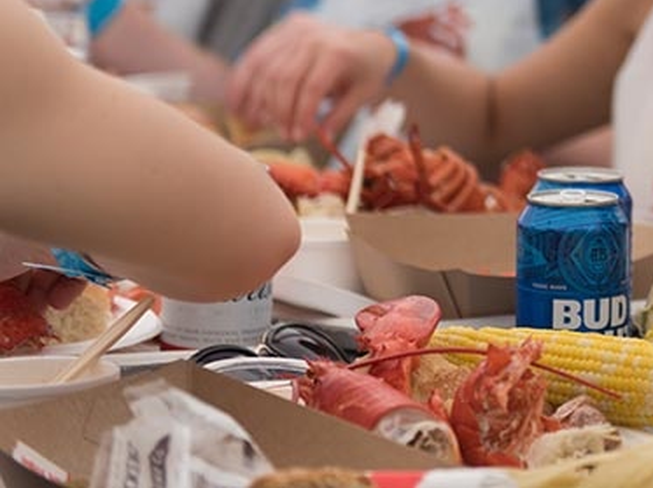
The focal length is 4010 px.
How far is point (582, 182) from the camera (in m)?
2.291
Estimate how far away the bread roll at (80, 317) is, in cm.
228.1
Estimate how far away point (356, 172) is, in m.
2.635
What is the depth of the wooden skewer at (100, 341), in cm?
214.1
